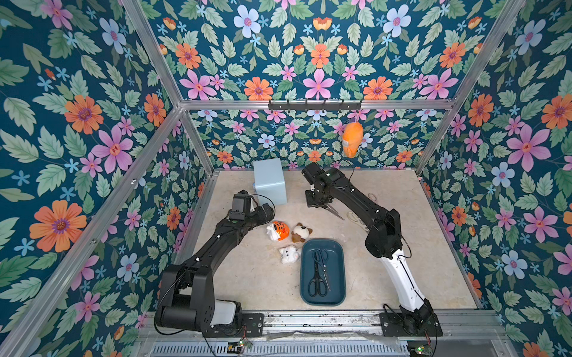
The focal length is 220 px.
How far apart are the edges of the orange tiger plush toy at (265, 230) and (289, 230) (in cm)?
9.8
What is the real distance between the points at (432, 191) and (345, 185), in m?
0.732
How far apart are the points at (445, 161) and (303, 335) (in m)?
0.970
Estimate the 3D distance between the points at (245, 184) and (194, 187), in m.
0.258
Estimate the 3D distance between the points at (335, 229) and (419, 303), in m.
0.433
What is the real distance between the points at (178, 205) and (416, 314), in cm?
100.8
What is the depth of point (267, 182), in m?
0.956
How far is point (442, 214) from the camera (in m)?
1.070
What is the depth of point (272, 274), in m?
0.869
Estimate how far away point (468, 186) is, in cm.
90.9
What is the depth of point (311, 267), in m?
0.878
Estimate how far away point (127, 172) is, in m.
0.685
